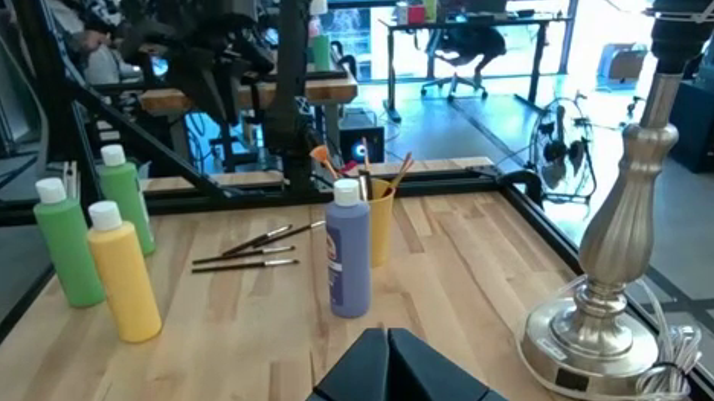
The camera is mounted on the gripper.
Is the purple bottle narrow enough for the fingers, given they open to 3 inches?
Yes
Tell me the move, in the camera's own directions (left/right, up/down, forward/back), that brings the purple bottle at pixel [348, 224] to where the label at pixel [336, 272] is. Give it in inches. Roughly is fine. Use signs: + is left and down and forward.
[1, 2, 2]
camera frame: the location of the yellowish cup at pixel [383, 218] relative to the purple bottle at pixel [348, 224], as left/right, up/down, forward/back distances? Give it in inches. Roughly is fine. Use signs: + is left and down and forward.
[-2, -1, 5]
